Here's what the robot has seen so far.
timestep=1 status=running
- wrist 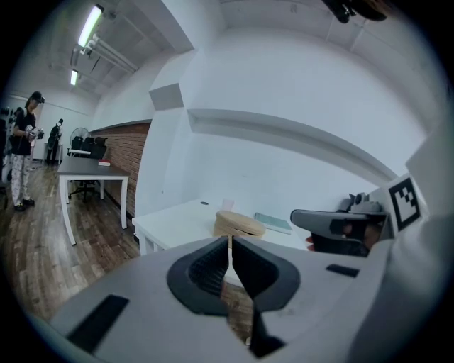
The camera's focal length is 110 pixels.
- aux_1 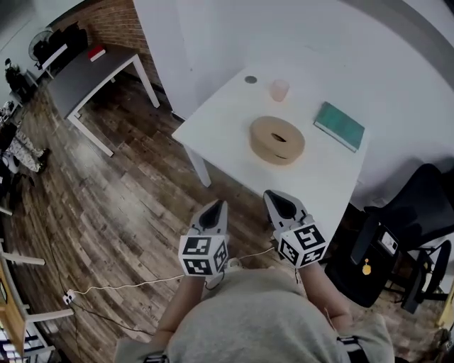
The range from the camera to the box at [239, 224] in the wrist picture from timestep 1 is 367 mm.
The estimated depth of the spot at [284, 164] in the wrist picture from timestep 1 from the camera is 751 mm.
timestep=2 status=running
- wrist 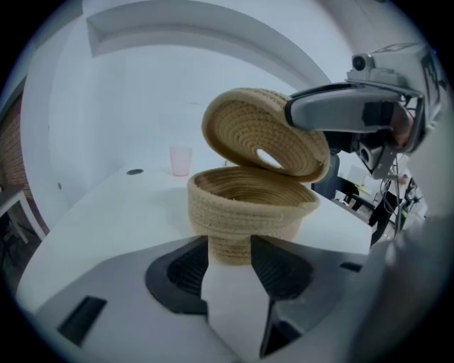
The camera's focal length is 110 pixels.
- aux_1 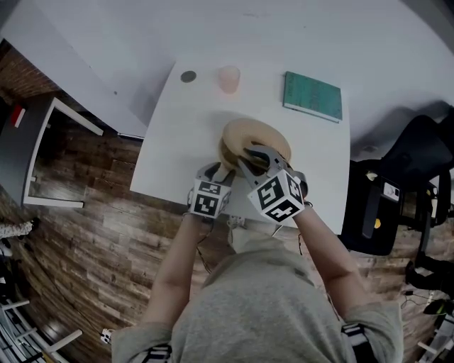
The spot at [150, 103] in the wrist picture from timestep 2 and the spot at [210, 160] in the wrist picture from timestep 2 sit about 373 mm from each other.
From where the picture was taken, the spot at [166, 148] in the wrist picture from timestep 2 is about 428 mm away.
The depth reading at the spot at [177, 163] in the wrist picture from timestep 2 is 334 mm.
